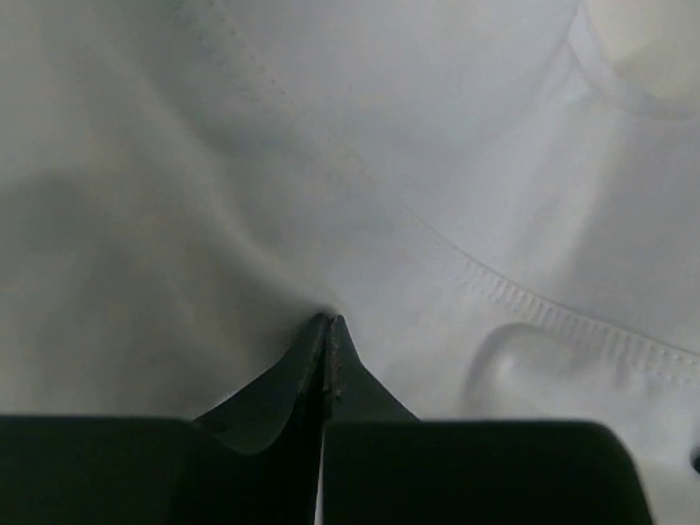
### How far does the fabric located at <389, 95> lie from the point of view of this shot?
14.1 centimeters

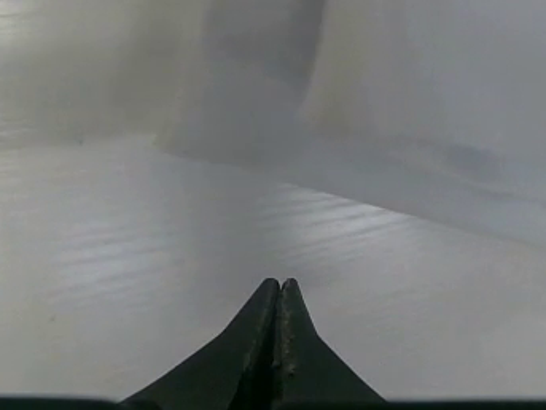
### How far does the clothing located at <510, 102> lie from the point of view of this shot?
20.9 centimeters

